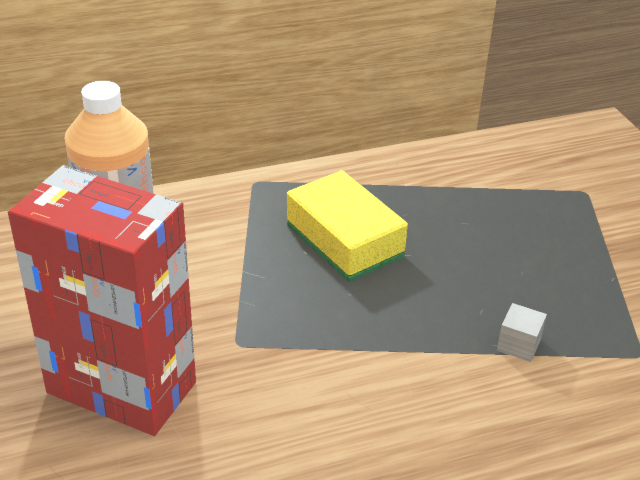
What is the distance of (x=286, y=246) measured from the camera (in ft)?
2.811

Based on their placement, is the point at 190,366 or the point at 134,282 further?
the point at 190,366

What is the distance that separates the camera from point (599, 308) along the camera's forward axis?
80.7 centimetres

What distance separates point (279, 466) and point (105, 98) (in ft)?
1.051

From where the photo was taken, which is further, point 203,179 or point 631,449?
point 203,179

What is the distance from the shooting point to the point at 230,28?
1.181m

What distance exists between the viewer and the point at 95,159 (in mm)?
790

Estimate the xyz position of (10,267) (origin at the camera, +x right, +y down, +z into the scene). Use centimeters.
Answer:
(-25.9, 2.3, 82.5)

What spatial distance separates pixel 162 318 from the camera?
646mm

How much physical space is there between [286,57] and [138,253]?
68.7cm

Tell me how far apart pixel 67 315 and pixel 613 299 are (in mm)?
442

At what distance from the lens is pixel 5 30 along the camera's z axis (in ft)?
3.577

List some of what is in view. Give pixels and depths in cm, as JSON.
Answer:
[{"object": "box", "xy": [107, 295], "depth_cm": 61.8}, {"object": "sponge", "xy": [346, 225], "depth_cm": 82.1}]

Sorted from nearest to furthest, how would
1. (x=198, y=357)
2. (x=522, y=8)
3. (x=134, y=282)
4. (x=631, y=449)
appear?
1. (x=134, y=282)
2. (x=631, y=449)
3. (x=198, y=357)
4. (x=522, y=8)

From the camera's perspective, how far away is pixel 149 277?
2.008 feet

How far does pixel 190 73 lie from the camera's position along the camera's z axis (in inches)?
47.24

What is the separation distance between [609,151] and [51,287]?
23.39 inches

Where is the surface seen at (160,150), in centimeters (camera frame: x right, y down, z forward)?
(-20.3, -11.4, 125.3)
